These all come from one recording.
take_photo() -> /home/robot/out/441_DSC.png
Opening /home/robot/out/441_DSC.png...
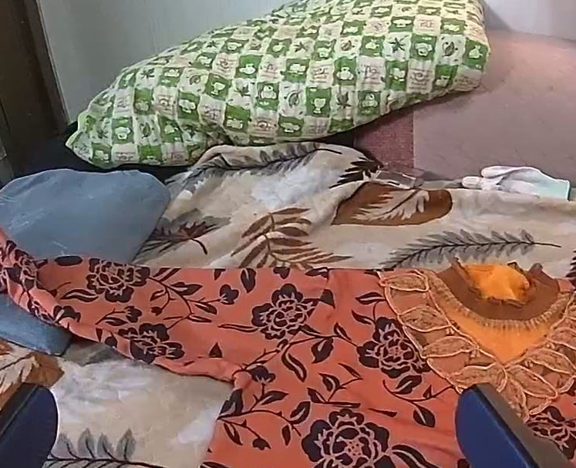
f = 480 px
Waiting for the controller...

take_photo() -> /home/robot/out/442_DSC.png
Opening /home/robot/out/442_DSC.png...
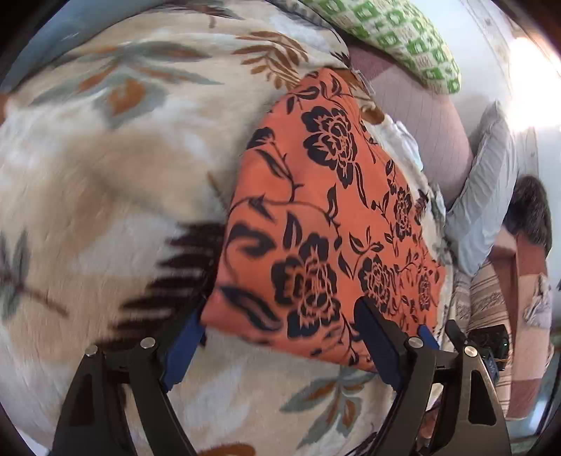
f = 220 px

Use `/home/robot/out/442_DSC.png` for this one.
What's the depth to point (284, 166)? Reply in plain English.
Point (284, 166) sits about 143 mm away.
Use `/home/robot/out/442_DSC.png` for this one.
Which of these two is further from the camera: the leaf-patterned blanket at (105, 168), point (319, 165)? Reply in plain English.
Point (319, 165) is further.
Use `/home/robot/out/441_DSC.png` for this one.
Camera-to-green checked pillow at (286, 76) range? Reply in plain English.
Roughly 665 mm.
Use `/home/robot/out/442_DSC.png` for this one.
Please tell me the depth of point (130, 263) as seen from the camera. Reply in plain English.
About 99 mm from the camera.
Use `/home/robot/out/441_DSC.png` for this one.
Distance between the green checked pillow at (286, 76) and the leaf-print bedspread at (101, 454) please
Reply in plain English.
The distance is about 546 mm.
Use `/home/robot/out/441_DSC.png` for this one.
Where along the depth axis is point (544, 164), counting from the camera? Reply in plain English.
That's 665 mm.
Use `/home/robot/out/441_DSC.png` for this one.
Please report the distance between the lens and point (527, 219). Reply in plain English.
Approximately 611 mm.
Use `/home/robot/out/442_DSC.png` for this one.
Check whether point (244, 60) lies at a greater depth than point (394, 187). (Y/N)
N
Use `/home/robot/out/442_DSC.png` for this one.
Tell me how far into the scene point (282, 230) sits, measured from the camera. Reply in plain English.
That's 130 mm.
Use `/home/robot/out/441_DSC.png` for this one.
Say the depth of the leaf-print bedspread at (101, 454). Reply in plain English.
That's 347 mm.
